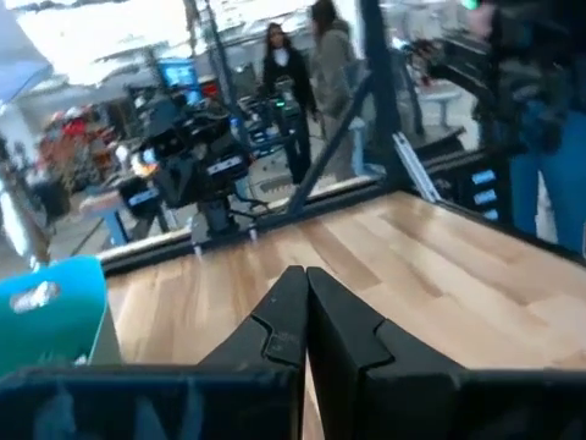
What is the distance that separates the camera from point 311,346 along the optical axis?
91 millimetres

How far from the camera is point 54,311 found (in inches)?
18.68

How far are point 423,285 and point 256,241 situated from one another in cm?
35.1

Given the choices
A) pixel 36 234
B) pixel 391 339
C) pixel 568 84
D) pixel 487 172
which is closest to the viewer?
pixel 391 339

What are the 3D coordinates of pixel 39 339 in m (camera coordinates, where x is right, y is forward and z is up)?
(-0.317, 0.473, -0.149)

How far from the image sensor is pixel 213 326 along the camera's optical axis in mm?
489

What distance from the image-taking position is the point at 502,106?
2.628ft

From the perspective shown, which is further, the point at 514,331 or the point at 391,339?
the point at 514,331

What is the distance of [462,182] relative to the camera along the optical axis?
2.729ft

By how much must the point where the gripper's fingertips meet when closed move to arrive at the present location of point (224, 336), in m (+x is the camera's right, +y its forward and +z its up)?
(-0.087, 0.353, -0.118)

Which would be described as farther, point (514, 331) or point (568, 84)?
point (568, 84)

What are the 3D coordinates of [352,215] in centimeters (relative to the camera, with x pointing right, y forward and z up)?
(10.9, 74.8, 0.8)

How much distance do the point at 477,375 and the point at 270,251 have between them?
64.4 centimetres

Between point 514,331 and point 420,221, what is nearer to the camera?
point 514,331

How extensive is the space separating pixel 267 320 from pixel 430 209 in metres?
0.654

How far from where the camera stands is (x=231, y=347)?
0.208ft

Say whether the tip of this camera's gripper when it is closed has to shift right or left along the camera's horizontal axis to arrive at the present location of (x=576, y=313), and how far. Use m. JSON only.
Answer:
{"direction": "right", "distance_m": 0.252}

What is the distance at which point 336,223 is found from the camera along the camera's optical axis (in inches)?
28.81

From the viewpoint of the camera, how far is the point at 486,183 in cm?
84.5

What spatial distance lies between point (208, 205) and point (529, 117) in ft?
2.056

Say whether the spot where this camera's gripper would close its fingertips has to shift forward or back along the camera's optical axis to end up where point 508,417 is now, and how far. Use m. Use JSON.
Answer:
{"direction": "back", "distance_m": 0.073}

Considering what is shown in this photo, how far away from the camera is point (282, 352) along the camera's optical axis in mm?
62

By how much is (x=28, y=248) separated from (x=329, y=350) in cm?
65.6

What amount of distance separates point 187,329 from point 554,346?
0.389 m

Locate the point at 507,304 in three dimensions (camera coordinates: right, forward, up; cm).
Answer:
(21.3, 40.2, -8.5)

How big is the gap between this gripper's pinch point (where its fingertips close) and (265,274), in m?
0.494

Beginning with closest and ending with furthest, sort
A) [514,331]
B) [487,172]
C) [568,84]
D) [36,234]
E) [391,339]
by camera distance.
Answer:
[391,339]
[514,331]
[36,234]
[568,84]
[487,172]
